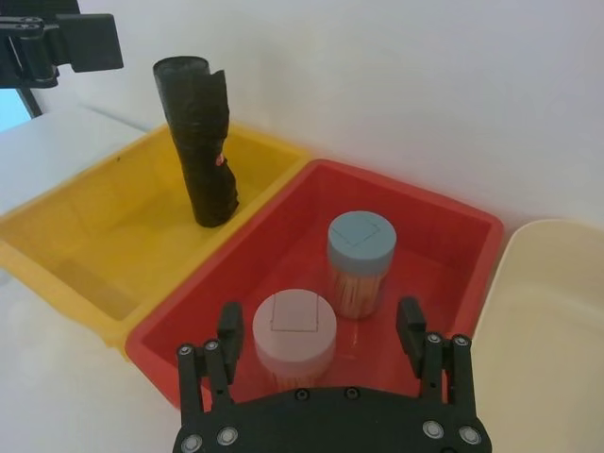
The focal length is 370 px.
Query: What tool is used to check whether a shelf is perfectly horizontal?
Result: A spirit level
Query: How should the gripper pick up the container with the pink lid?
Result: Close the fingers gently around its sides and lift it straight up so it doesn't knock its neighbour.
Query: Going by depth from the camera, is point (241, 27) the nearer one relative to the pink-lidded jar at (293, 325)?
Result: Nope.
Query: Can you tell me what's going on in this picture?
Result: A black two-fingered gripper is over a red bin holding two lidded containers, with a yellow bin holding a dark tube-like object on one side and a cream bin on the other.
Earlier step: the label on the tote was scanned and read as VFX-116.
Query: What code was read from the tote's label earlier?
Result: The tote's label was read as VFX-116.
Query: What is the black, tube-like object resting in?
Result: It is resting in the yellow bin.
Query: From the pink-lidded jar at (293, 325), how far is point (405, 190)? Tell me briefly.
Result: Straight-line distance, the pink-lidded jar at (293, 325) to point (405, 190): 194 millimeters.
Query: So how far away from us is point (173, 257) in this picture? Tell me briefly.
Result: Point (173, 257) appears at a camera distance of 391 millimeters.
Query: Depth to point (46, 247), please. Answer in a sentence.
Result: From the look of it, point (46, 247) is 365 millimeters from the camera.
